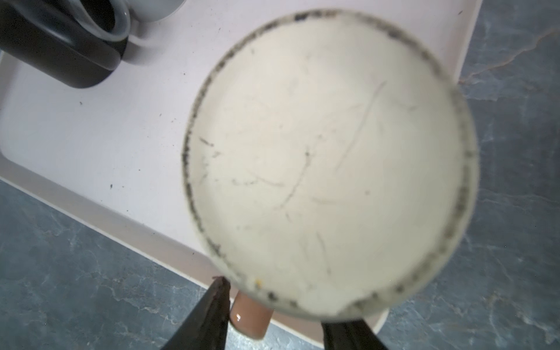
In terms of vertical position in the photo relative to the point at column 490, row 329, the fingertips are further up.
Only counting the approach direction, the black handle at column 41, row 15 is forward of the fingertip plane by 3.4 inches.
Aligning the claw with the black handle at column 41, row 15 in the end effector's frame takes 5.5 inches to the left and 4.5 inches up.
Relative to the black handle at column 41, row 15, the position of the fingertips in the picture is lower.
